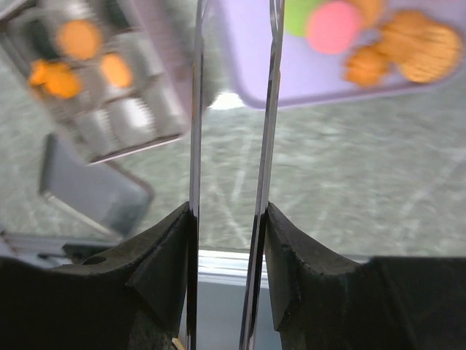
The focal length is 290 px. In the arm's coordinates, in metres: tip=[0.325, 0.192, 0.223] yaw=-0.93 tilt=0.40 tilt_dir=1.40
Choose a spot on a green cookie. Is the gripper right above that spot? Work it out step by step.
Green cookie: pixel (298, 12)
Spot straight below the gripper: (287, 90)
Offset right in the picture ≈ 0.005 m
Offset up in the picture ≈ 0.076 m
Picture right, in the arm's axes = (cos(yaw), sin(yaw)) = (cos(-0.93), sin(-0.93)) = (0.598, -0.802)
Picture up, in the arm's axes = (-sin(yaw), cos(yaw)) = (0.802, 0.598)
Move = offset right · picture right + offset up · picture up = 0.005 · (0.598, -0.802) + 0.076 · (0.802, 0.598) = (0.064, 0.041) m
Target = tip + move = (0.325, 0.192) + (0.064, 0.041) = (0.389, 0.233) m
Distance to move = √(0.064² + 0.041²) = 0.076 m
Lined up (within 0.02 m)? 0.076 ≥ 0.02, so no
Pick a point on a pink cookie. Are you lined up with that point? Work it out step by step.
Pink cookie: pixel (336, 23)
Spot straight below the gripper: (287, 90)
Offset right in the picture ≈ 0.039 m
Offset up in the picture ≈ 0.069 m
Picture right, in the arm's axes = (cos(yaw), sin(yaw)) = (cos(-0.93), sin(-0.93)) = (0.598, -0.802)
Picture up, in the arm's axes = (-sin(yaw), cos(yaw)) = (0.802, 0.598)
Move = offset right · picture right + offset up · picture up = 0.039 · (0.598, -0.802) + 0.069 · (0.802, 0.598) = (0.079, 0.010) m
Target = tip + move = (0.325, 0.192) + (0.079, 0.010) = (0.404, 0.202) m
Distance to move = √(0.079² + 0.010²) = 0.080 m
Lined up (within 0.02 m)? 0.080 ≥ 0.02, so no
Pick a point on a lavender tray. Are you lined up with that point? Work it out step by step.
Lavender tray: pixel (311, 73)
Spot straight below the gripper: (287, 90)
Offset right in the picture ≈ 0.022 m
Offset up in the picture ≈ 0.021 m
Picture right, in the arm's axes = (cos(yaw), sin(yaw)) = (cos(-0.93), sin(-0.93)) = (0.598, -0.802)
Picture up, in the arm's axes = (-sin(yaw), cos(yaw)) = (0.802, 0.598)
Move = offset right · picture right + offset up · picture up = 0.022 · (0.598, -0.802) + 0.021 · (0.802, 0.598) = (0.030, -0.005) m
Target = tip + move = (0.325, 0.192) + (0.030, -0.005) = (0.355, 0.187) m
Distance to move = √(0.030² + (-0.005)²) = 0.030 m
Lined up (within 0.02 m)? 0.030 ≥ 0.02, so no
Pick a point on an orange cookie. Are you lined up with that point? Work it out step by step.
Orange cookie: pixel (368, 65)
Spot straight below the gripper: (287, 90)
Offset right in the picture ≈ 0.074 m
Offset up in the picture ≈ 0.034 m
Picture right, in the arm's axes = (cos(yaw), sin(yaw)) = (cos(-0.93), sin(-0.93)) = (0.598, -0.802)
Picture up, in the arm's axes = (-sin(yaw), cos(yaw)) = (0.802, 0.598)
Move = offset right · picture right + offset up · picture up = 0.074 · (0.598, -0.802) + 0.034 · (0.802, 0.598) = (0.072, -0.039) m
Target = tip + move = (0.325, 0.192) + (0.072, -0.039) = (0.397, 0.153) m
Distance to move = √(0.072² + (-0.039)²) = 0.082 m
Lined up (within 0.02 m)? 0.082 ≥ 0.02, so no
